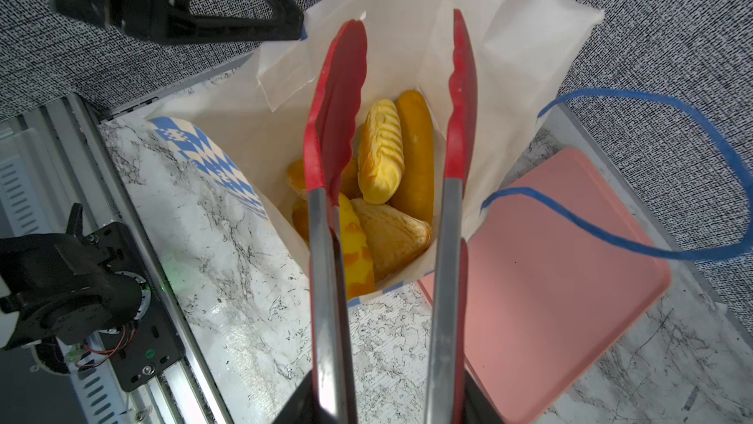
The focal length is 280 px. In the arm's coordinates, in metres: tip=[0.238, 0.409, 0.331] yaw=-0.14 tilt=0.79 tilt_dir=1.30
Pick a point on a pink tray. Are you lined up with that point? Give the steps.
Pink tray: at (560, 290)
Going straight down, the gripper lands at: (355, 338)
Error right in the picture ≈ 0.318 m
Error up in the picture ≈ 0.062 m
Picture right, in the arm's axes = (cos(yaw), sin(yaw)) = (cos(-0.14), sin(-0.14)) = (0.990, -0.140)
Picture up, in the arm's axes = (-sin(yaw), cos(yaw)) = (0.140, 0.990)
Move = error right × picture right + error up × picture up = 0.318 × (0.990, -0.140) + 0.062 × (0.140, 0.990) = (0.324, 0.017) m
New position = tip + move = (0.238, 0.409) + (0.324, 0.017) = (0.562, 0.426) m
Length of the move = √(0.324² + 0.017²) = 0.324 m
Lined up (within 0.02 m)? 0.324 ≥ 0.02, so no
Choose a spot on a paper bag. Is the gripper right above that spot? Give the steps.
Paper bag: at (237, 127)
Going straight down, the gripper lands at: (355, 338)
Error right in the picture ≈ -0.095 m
Error up in the picture ≈ 0.143 m
Picture right, in the arm's axes = (cos(yaw), sin(yaw)) = (cos(-0.14), sin(-0.14)) = (0.990, -0.140)
Picture up, in the arm's axes = (-sin(yaw), cos(yaw)) = (0.140, 0.990)
Move = error right × picture right + error up × picture up = -0.095 × (0.990, -0.140) + 0.143 × (0.140, 0.990) = (-0.074, 0.155) m
New position = tip + move = (0.238, 0.409) + (-0.074, 0.155) = (0.164, 0.564) m
Length of the move = √((-0.074)² + 0.155²) = 0.172 m
Lined up (within 0.02 m)? 0.172 ≥ 0.02, so no
